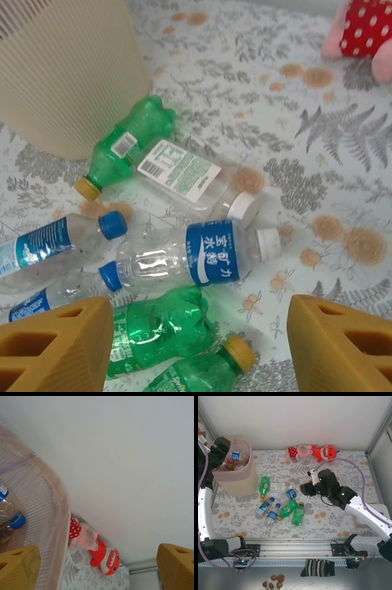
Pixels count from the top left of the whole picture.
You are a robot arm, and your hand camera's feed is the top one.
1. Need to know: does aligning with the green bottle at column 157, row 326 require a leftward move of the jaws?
Yes
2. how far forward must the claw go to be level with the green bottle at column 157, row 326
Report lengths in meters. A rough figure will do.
0.13 m
